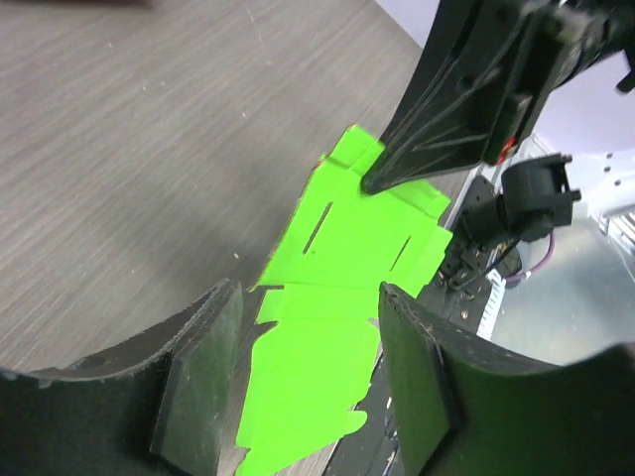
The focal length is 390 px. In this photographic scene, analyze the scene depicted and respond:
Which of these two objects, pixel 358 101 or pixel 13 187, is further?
pixel 358 101

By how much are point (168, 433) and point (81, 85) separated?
0.411 m

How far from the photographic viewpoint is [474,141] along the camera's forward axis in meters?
0.238

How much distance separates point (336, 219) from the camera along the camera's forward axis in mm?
241

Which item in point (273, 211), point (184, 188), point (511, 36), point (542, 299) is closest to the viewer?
point (511, 36)

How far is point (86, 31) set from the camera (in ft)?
1.307

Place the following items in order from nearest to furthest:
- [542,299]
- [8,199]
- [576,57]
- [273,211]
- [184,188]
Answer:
1. [576,57]
2. [8,199]
3. [184,188]
4. [273,211]
5. [542,299]

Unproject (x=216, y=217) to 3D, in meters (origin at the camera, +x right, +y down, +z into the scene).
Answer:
(-0.103, -0.023, 0.396)

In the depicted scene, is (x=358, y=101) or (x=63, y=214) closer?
(x=63, y=214)

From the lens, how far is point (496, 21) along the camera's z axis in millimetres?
183

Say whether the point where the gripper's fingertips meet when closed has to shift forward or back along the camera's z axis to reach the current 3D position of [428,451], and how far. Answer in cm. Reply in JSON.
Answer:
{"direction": "back", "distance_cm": 6.6}

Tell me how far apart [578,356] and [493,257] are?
20.4 centimetres

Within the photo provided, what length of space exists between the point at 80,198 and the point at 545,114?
0.747m

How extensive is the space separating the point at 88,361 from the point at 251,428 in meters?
0.189

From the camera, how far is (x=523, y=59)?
0.197 metres

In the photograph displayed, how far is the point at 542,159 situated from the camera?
44.0 cm

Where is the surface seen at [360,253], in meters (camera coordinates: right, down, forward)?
(0.030, 0.009, 0.280)

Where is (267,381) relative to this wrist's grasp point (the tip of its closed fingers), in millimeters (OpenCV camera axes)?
(-28, 70, 93)

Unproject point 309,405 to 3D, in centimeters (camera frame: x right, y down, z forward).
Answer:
(-0.7, 12.2, 28.6)

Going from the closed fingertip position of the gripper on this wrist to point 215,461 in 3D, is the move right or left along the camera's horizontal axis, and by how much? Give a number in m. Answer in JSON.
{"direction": "left", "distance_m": 0.025}

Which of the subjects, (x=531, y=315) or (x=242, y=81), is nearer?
(x=242, y=81)

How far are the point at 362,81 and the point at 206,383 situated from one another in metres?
0.547

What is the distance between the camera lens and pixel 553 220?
1.448 feet

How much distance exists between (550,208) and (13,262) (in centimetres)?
51.5

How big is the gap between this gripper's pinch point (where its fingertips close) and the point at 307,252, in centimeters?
8.8

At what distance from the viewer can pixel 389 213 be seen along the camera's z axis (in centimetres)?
28.0

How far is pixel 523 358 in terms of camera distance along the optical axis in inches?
3.05
